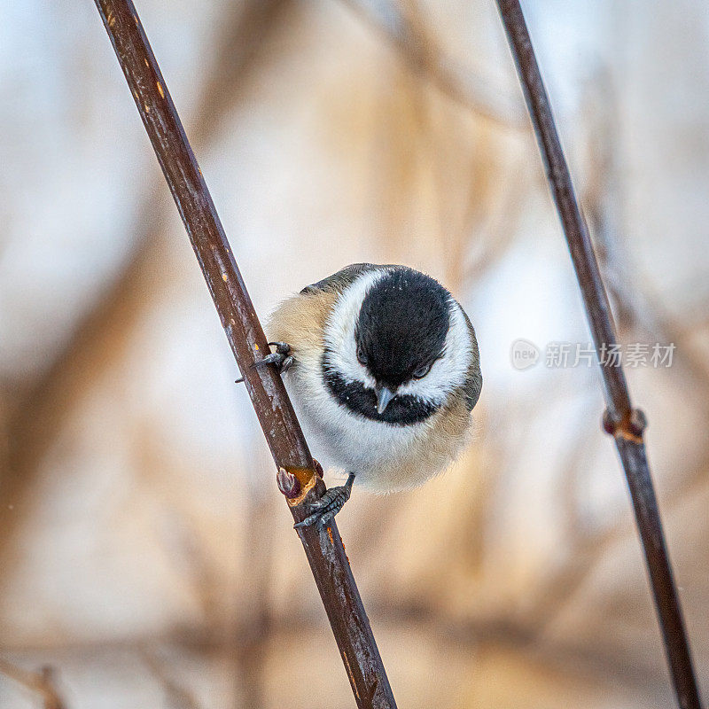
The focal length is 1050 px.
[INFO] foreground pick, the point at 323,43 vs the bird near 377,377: bird near 377,377
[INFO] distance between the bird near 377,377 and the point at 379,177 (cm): 11.0
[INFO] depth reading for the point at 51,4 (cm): 35.3
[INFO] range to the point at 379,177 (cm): 36.2
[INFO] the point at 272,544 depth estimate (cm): 35.4
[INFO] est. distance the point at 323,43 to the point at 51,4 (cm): 9.3
